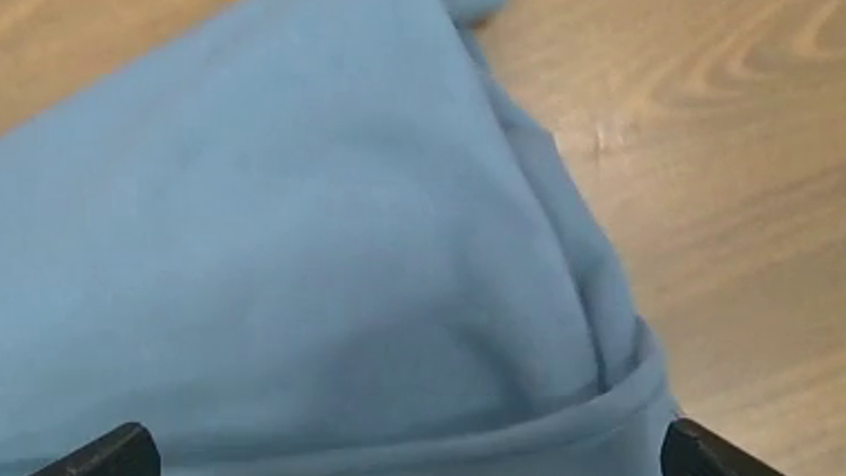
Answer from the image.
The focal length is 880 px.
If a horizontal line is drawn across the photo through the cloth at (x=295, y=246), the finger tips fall below it.
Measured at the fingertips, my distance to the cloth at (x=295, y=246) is 7.6 centimetres.
